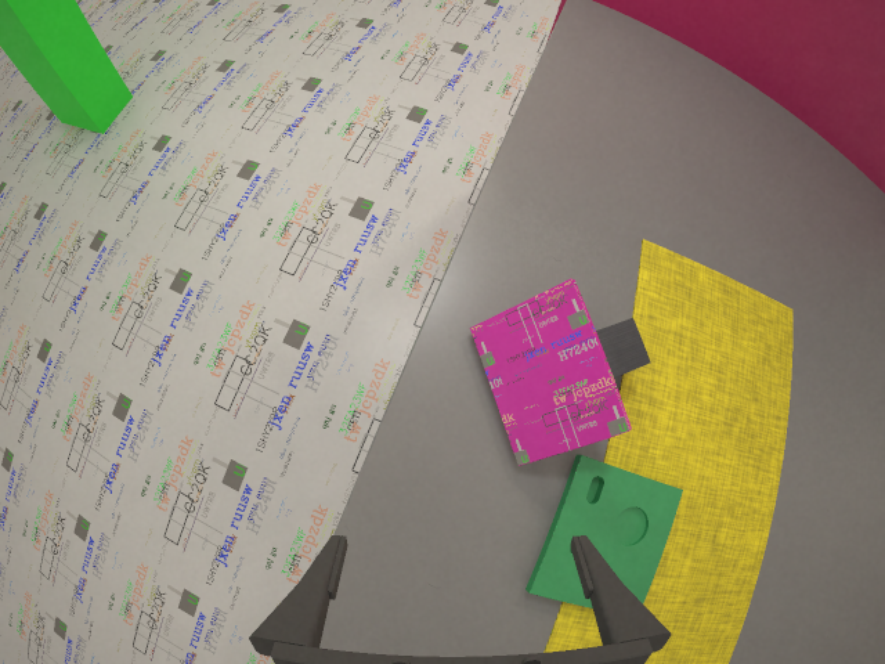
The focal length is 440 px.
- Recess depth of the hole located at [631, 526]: 0.005 m
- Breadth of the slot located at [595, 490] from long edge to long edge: 0.014 m
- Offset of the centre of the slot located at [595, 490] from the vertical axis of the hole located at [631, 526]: 0.056 m
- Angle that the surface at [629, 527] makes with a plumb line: 90°
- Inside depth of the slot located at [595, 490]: 0.012 m
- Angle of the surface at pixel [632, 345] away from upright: 90°
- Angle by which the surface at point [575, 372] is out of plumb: 49°
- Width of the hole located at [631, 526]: 0.039 m
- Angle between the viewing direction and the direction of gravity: 16°
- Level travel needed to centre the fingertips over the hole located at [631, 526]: 0.203 m
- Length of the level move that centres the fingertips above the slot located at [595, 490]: 0.158 m
